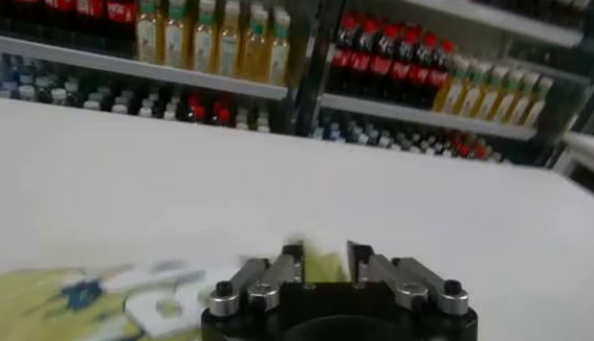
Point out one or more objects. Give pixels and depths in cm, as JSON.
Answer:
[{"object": "green cloth", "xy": [43, 305], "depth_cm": 23.8}]

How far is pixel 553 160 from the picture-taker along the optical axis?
1.23 m

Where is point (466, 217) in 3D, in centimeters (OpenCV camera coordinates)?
(24.3, 6.6, 48.5)

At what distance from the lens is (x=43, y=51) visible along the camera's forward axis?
884mm

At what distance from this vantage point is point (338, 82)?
1096 mm

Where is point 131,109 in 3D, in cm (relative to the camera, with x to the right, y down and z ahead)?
(-51.0, -18.9, 107.2)

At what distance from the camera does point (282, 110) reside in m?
1.07

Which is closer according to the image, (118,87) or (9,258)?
(9,258)

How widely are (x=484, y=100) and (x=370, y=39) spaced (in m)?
0.50

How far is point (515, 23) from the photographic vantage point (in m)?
1.07

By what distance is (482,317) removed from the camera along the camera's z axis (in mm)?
328

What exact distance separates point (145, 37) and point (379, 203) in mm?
799

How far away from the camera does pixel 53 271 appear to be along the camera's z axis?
0.871ft

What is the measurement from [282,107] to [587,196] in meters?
0.78

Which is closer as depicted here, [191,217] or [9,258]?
[9,258]

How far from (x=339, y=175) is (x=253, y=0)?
888 millimetres

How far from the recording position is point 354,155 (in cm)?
57.1

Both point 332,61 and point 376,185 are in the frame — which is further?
point 332,61
